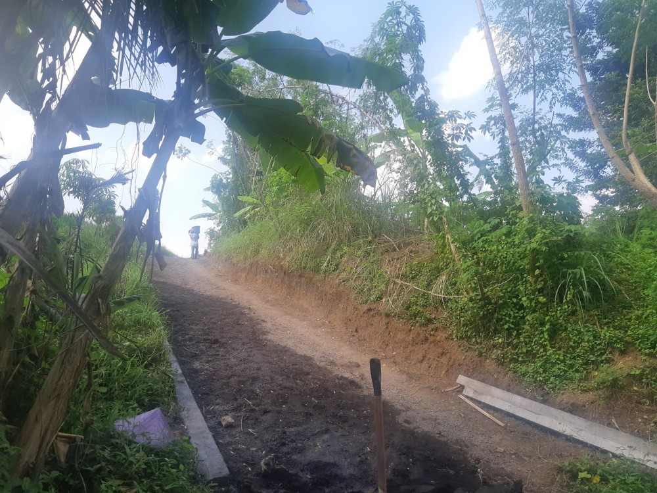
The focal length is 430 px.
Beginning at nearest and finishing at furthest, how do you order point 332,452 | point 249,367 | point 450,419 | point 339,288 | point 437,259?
point 332,452, point 450,419, point 249,367, point 437,259, point 339,288

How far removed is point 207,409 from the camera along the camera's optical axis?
4602mm

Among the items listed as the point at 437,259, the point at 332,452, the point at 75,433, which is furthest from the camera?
the point at 437,259

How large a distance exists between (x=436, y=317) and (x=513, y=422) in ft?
6.27

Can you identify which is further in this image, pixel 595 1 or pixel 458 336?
pixel 595 1

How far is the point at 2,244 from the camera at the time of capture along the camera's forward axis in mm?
2084

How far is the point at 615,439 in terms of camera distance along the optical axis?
3.86m

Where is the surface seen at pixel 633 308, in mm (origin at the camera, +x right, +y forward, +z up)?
(3334, 4758, -680)

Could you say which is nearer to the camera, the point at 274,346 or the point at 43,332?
the point at 43,332

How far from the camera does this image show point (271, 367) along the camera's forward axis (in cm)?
585

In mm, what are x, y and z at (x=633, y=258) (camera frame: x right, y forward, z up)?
(3542, 5055, -134)

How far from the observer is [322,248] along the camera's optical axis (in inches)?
366

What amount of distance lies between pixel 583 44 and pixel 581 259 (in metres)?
6.71

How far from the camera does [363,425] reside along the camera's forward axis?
177 inches

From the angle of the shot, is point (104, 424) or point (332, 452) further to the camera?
point (332, 452)

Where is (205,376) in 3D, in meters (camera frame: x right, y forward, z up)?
(-1.52, 5.40, -1.62)

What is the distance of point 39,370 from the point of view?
2.86 metres

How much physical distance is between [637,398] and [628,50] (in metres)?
7.47

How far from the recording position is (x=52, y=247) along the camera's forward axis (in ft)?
8.81

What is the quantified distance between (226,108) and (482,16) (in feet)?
17.1

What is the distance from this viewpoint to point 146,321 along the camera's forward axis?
19.1 ft

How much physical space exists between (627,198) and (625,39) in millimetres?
3161

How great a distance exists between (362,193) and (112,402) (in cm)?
678
